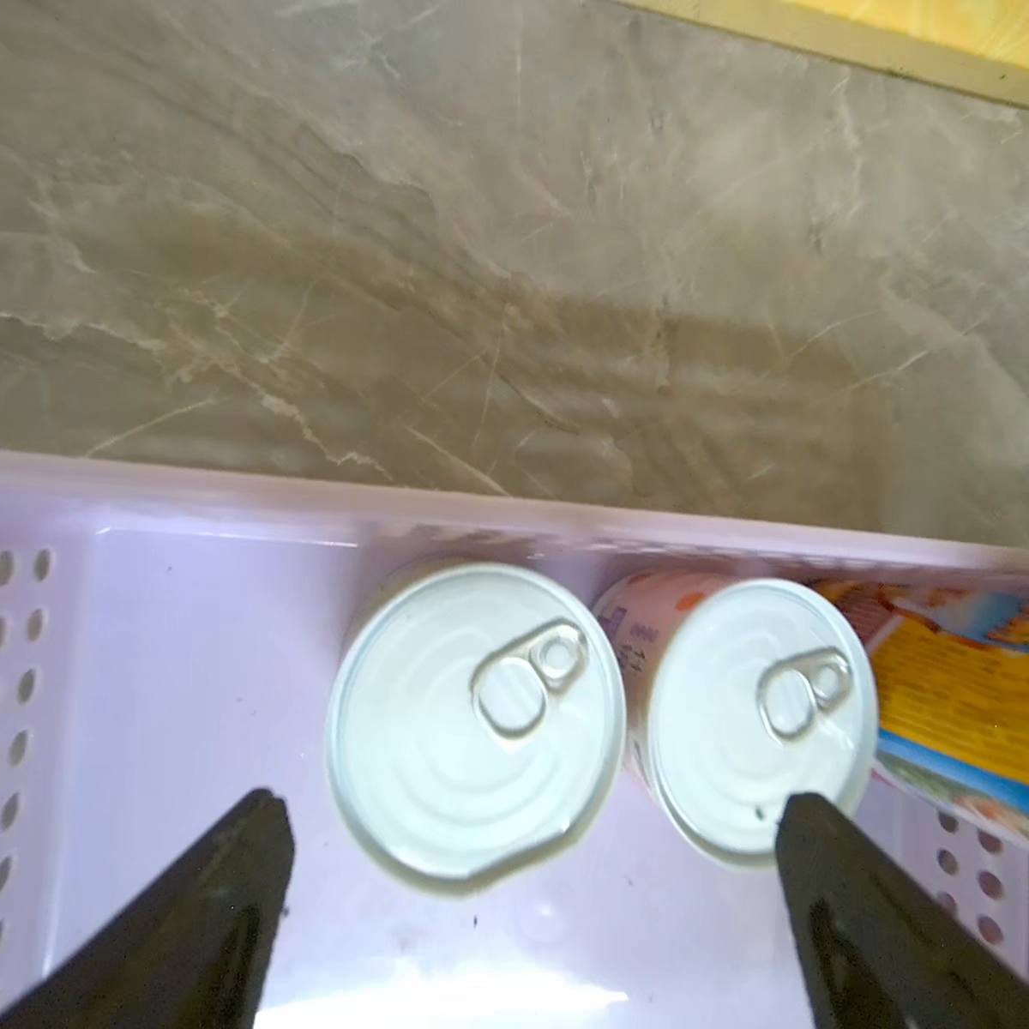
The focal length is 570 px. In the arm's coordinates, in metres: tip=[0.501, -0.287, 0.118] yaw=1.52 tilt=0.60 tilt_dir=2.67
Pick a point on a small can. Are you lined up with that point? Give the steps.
Small can: at (741, 655)
Spot straight below the gripper: (471, 731)
Error right in the picture ~ 0.076 m
Error up in the picture ~ 0.015 m
Picture right, in the arm's axes = (cos(yaw), sin(yaw)) = (cos(1.52), sin(1.52)) = (0.051, 0.999)
Picture up, in the arm's axes = (-sin(yaw), cos(yaw)) = (-0.999, 0.051)
Move = error right * picture right + error up * picture up = 0.076 * (0.051, 0.999) + 0.015 * (-0.999, 0.051) = (-0.011, 0.077) m
New position = tip + move = (0.501, -0.287) + (-0.011, 0.077) = (0.490, -0.210) m
Length of the move = sqrt((-0.011)**2 + 0.077**2) = 0.078 m
Lined up (within 0.02 m)? 0.078 >= 0.02, so no
